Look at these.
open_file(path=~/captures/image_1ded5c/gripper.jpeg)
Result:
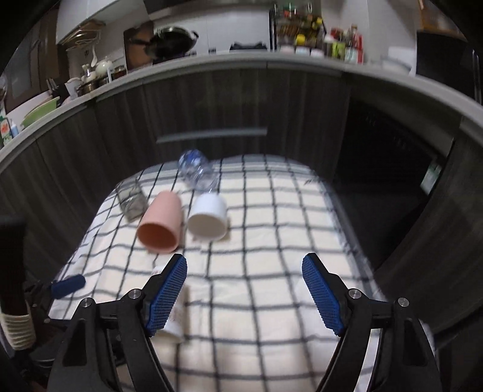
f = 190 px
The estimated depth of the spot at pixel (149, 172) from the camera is 0.503 m.
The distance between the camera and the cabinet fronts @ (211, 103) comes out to 0.752 m.
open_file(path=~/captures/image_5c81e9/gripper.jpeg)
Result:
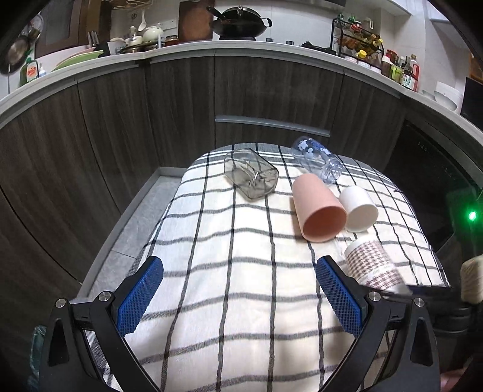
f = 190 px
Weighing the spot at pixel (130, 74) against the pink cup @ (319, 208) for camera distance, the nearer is the pink cup @ (319, 208).
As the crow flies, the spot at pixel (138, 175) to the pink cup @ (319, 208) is 0.938 m.
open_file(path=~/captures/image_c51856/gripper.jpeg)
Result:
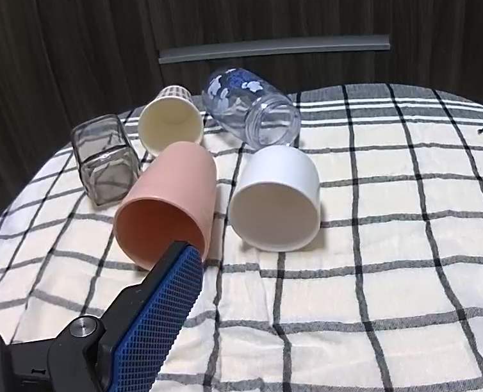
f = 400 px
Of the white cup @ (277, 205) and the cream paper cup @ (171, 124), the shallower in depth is the white cup.
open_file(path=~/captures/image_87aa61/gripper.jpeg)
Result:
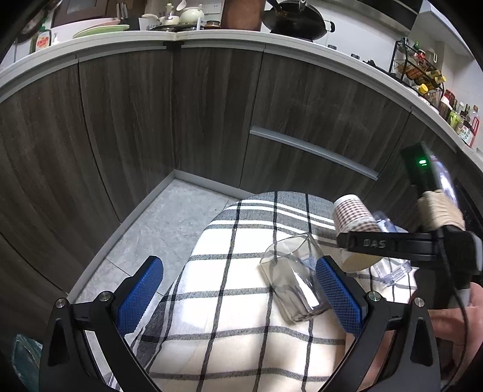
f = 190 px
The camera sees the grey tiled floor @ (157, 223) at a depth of 0.823 m.
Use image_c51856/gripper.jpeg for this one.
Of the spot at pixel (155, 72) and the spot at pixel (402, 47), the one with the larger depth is the spot at pixel (155, 72).
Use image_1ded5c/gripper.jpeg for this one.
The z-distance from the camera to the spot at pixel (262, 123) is 0.825 m.
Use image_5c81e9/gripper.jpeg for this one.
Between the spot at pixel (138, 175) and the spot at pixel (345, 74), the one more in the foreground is the spot at pixel (345, 74).
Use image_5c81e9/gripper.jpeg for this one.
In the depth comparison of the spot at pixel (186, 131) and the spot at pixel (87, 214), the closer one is the spot at pixel (87, 214).
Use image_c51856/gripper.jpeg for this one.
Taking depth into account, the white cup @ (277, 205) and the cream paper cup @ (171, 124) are 0.193 m apart.
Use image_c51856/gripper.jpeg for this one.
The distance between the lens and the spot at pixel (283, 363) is 0.229 m.
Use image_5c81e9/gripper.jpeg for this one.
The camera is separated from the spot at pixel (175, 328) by 0.165 m.
